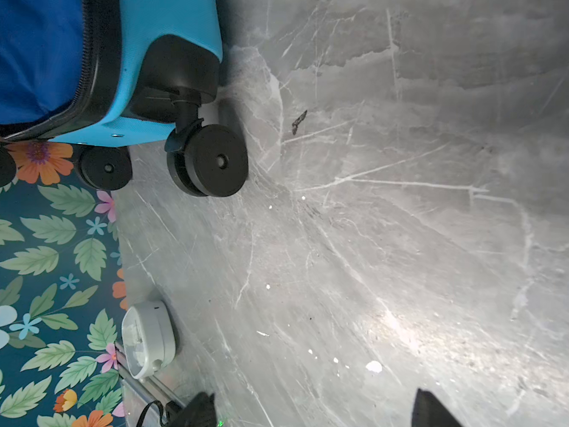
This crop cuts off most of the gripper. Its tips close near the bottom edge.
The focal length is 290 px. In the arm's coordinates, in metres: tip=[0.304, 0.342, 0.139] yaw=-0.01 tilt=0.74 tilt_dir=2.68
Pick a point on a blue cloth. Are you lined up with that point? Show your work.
Blue cloth: pixel (0, 48)
Going straight down, the gripper lands at: (427, 297)
Error right in the image ≈ -0.243 m
Error up in the image ≈ 0.155 m
Image right, in the arm's axes = (cos(yaw), sin(yaw)) = (cos(-0.01), sin(-0.01)) = (1.000, -0.010)
Image up, in the arm's axes = (-sin(yaw), cos(yaw)) = (0.010, 1.000)
Move = error right × image right + error up × image up = -0.243 × (1.000, -0.010) + 0.155 × (0.010, 1.000) = (-0.241, 0.157) m
Goal = tip + move = (0.304, 0.342) + (-0.241, 0.157) = (0.063, 0.499) m
Length of the move = √((-0.241)² + 0.157²) = 0.288 m
Lined up (within 0.02 m)? 0.288 ≥ 0.02, so no
